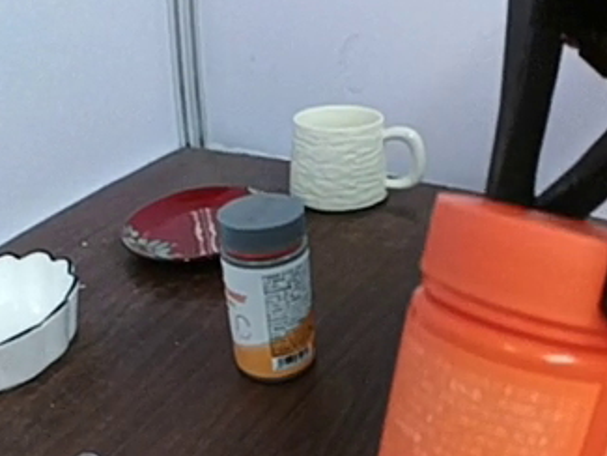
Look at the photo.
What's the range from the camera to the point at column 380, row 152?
~24.3 inches
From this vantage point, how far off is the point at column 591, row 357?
~3.8 inches
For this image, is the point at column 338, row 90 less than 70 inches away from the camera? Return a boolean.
true
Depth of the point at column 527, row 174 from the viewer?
~5.5 inches
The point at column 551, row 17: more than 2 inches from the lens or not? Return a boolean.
true
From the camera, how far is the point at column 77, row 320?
~18.7 inches
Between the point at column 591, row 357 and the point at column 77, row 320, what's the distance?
~17.5 inches
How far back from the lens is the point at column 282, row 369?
~15.2 inches
